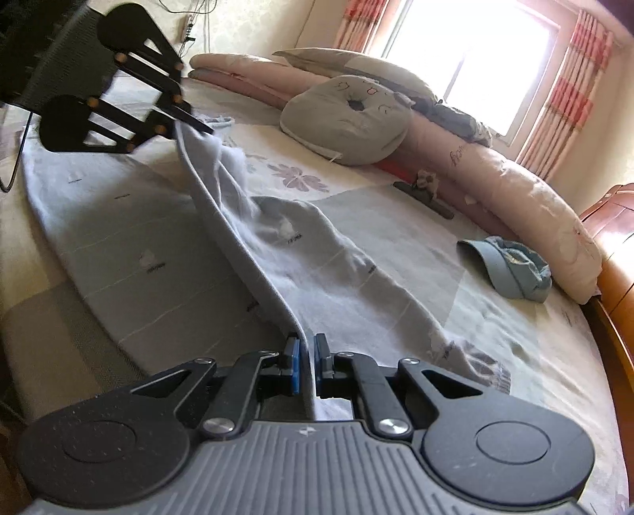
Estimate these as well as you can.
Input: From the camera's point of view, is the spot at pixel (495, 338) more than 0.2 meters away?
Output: yes
